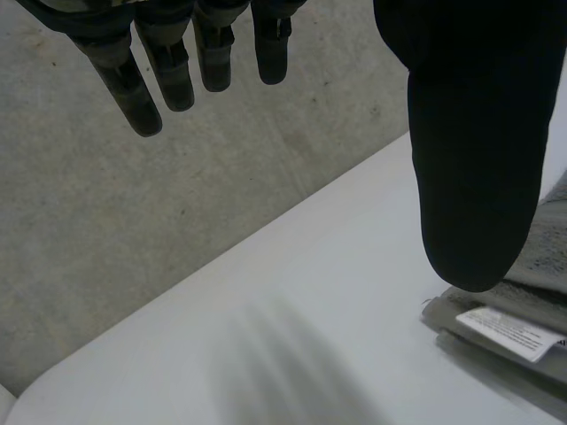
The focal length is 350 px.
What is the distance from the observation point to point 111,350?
0.50 meters

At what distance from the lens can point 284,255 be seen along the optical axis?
1.595 ft

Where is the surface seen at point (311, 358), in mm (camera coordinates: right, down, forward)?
(22, 119, 288)

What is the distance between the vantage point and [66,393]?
1.467 ft

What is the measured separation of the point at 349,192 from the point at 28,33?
1.678 ft

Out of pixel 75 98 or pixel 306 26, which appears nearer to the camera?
pixel 75 98

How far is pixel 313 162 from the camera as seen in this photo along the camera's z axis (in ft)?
2.18

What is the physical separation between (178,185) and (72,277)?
0.22 meters

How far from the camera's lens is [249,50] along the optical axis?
583 mm

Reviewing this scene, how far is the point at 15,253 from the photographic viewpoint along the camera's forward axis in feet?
1.68

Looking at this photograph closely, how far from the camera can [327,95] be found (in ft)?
2.14

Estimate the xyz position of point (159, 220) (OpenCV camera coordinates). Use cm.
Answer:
(-20.8, 0.9, 57.7)

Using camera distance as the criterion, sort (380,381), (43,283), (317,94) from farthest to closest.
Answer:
1. (317,94)
2. (43,283)
3. (380,381)

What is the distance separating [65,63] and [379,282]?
0.51 meters

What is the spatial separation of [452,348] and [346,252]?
0.19 m

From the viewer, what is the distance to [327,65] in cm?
64.2

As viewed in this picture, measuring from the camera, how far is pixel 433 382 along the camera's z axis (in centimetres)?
21.9

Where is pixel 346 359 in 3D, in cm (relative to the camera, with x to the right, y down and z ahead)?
(4.8, 11.2, 26.9)

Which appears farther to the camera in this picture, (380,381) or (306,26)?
(306,26)

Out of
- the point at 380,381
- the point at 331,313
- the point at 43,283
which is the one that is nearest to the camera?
the point at 380,381

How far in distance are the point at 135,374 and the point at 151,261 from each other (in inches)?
8.48

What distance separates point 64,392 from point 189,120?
426 mm

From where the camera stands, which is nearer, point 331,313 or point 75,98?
point 331,313
